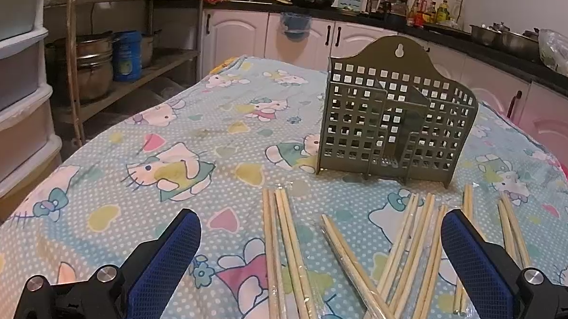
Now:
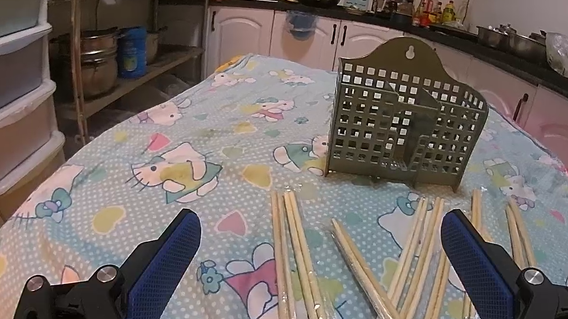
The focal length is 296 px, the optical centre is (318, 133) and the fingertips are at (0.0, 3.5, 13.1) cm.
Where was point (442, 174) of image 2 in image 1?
[433, 170]
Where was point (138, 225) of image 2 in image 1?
[133, 223]
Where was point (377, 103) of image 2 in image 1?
[367, 101]
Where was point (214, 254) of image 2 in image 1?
[206, 249]
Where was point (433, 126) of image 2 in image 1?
[423, 123]
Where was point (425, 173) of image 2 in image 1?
[416, 169]
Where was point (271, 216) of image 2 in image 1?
[262, 212]
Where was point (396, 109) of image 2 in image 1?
[385, 106]
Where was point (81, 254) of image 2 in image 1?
[77, 251]
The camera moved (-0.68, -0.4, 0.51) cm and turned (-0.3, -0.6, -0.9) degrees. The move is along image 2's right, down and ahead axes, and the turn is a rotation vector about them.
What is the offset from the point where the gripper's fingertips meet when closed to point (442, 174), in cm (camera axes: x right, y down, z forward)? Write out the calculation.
In image 1: (433, 170)
Lens distortion: small
Without the rotation = (433, 170) rotated by (0.3, 0.6, 0.9) degrees = (436, 170)
Disparity in x = 436 - 442 = -6 px, too small to triangulate
Estimated depth: about 33.5 cm
Right of the camera: about 15.0 cm
Down from the camera: about 5.0 cm
Offset = (right, down, depth) - fingertips = (15.0, 5.0, 33.5) - (0.0, 3.5, 13.1) = (15.0, 1.5, 20.4) cm
Between the fingers? no
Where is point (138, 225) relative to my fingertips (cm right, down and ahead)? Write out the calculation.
In image 1: (133, 223)
Lens distortion: too large to triangulate
Estimated depth: about 20.6 cm
Right of the camera: about -15.1 cm
Down from the camera: about 7.7 cm
Offset = (right, down, depth) - fingertips = (-15.1, 7.7, 20.6) - (0.0, 3.5, 13.1) = (-15.1, 4.2, 7.5) cm
Between the fingers? no
